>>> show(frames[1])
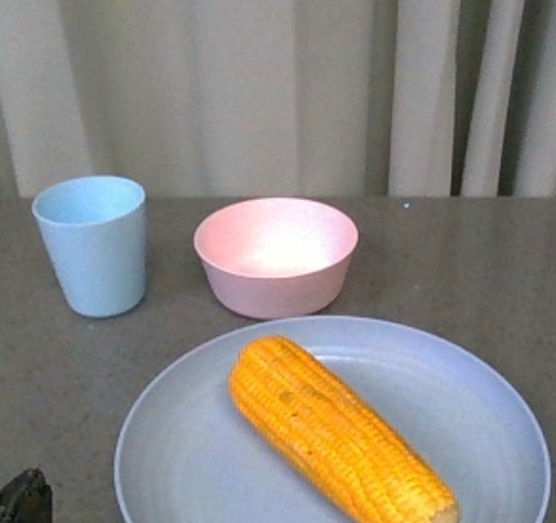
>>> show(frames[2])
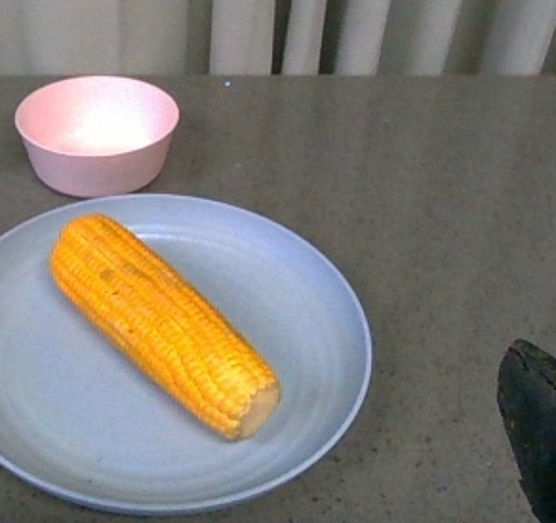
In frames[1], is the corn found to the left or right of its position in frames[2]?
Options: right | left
right
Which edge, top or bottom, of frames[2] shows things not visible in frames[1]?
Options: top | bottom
bottom
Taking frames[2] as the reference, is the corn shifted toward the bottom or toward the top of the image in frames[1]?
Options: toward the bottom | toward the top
toward the bottom
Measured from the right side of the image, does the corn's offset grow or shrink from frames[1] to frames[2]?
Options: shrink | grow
grow
